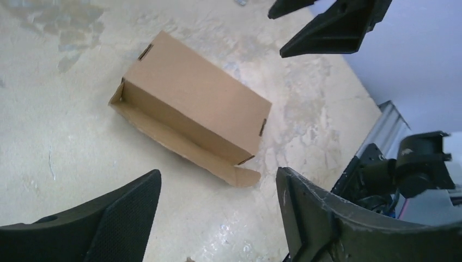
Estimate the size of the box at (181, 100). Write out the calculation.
True size ≈ 18.1 cm
Endpoints: (130, 66), (257, 151)
Apparent size = √((257 − 130)² + (151 − 66)²) = 153 px
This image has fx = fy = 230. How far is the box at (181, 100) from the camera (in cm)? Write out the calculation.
Distance = focal length × true size / apparent size = 230 × 18.1 / 153 = 27.2 cm
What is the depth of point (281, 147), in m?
0.40
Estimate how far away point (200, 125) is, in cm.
27.9
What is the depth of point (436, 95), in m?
0.56
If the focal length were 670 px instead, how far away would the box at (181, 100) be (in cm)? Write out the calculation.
Distance = focal length × true size / apparent size = 670 × 18.1 / 153 = 79.3 cm
